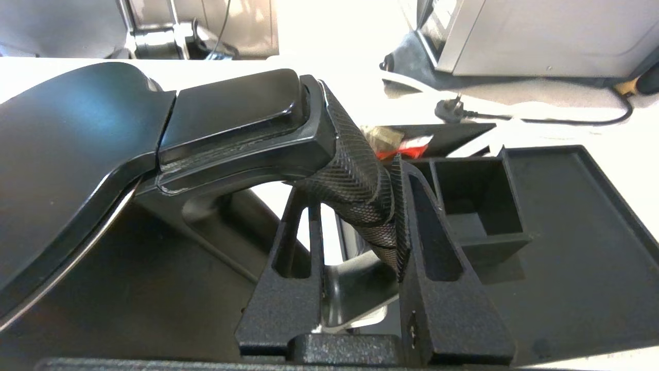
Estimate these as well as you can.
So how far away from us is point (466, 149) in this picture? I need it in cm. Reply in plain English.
Point (466, 149) is at a depth of 34.2 cm.

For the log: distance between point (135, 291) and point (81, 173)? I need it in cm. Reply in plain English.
As the crow flies, point (135, 291) to point (81, 173) is 3.2 cm.

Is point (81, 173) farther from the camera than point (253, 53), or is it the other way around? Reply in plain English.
Of point (81, 173) and point (253, 53), the one sitting further away is point (253, 53).

